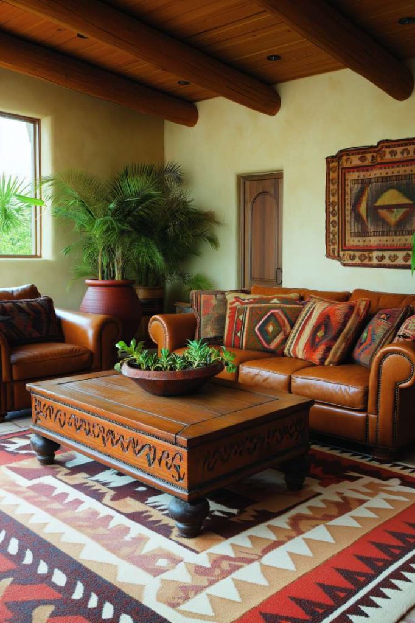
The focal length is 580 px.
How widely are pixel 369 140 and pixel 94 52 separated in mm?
2495

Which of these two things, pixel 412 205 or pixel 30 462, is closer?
pixel 30 462

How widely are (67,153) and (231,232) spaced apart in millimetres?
1860

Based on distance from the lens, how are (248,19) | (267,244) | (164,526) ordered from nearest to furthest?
1. (164,526)
2. (248,19)
3. (267,244)

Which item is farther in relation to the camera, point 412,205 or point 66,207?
point 66,207

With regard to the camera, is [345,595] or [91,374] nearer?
[345,595]

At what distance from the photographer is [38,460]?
10.0 feet

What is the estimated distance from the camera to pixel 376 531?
233 centimetres

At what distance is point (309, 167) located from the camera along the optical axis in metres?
5.48

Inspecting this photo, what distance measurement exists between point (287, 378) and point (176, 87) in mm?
3662

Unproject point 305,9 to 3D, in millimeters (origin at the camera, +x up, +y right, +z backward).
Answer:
(1915, 623, -3691)

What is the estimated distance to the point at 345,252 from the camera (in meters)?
5.28

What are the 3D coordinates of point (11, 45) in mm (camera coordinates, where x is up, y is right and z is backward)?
(2149, -1584, -4699)

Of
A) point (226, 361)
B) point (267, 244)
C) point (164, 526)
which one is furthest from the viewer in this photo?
point (267, 244)

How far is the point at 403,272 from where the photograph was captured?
491 centimetres

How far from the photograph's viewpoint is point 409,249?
483cm

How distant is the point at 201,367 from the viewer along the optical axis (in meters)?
2.69

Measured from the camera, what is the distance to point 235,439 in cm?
236

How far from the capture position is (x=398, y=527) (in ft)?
7.76

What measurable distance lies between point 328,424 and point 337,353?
495mm

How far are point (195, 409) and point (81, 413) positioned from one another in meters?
0.55

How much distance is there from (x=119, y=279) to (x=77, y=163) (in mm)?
1336

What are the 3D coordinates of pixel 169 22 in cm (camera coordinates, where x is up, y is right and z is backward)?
(215, -28, -433)
